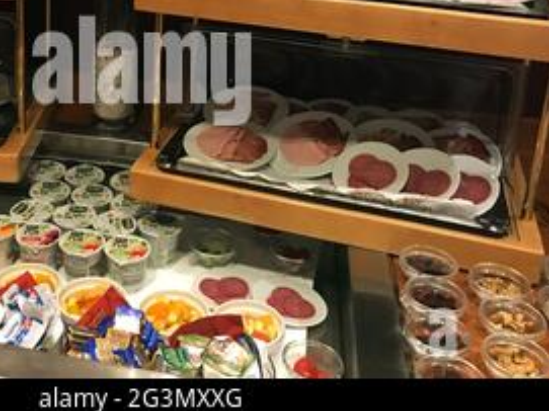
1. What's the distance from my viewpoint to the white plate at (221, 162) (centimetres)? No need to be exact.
167 cm
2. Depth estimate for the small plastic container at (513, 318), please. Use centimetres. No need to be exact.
147 cm
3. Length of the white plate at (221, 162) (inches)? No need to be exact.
6 in
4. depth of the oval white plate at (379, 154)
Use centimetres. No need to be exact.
166 cm
